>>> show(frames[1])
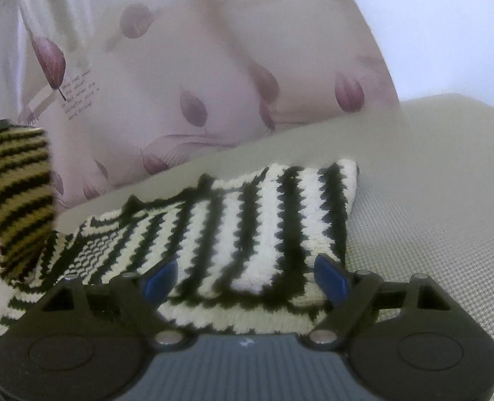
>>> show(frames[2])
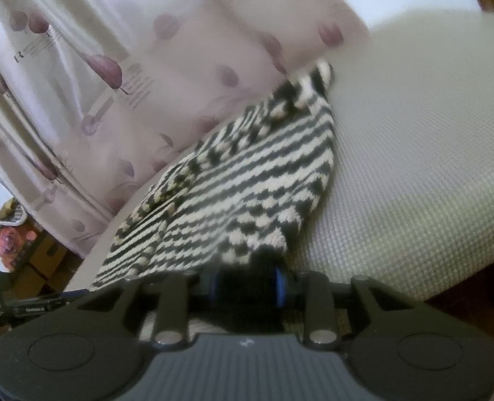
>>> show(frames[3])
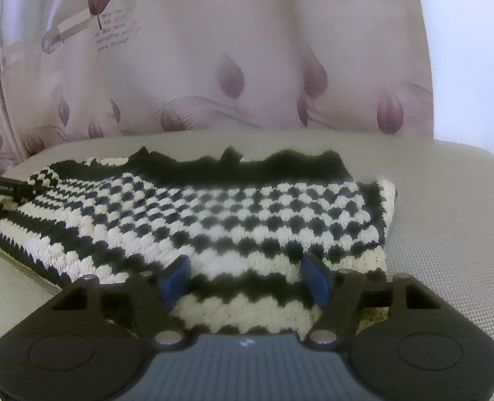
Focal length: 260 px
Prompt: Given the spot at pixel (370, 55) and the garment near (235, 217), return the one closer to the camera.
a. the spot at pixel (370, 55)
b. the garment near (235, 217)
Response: b. the garment near (235, 217)

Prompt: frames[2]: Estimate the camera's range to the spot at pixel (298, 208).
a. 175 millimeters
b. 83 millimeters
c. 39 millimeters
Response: a. 175 millimeters

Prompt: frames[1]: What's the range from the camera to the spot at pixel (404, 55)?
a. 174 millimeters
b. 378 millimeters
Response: b. 378 millimeters

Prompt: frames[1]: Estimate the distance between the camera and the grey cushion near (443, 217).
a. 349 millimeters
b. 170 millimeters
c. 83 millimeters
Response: b. 170 millimeters

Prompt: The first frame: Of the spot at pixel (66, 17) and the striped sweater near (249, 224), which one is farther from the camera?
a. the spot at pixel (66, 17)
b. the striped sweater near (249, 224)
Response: a. the spot at pixel (66, 17)

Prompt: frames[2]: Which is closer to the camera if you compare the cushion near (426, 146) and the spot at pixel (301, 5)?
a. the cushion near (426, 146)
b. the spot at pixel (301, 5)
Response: a. the cushion near (426, 146)

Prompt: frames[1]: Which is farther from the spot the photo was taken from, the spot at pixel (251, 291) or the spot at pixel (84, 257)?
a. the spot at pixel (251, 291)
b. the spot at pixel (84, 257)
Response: b. the spot at pixel (84, 257)

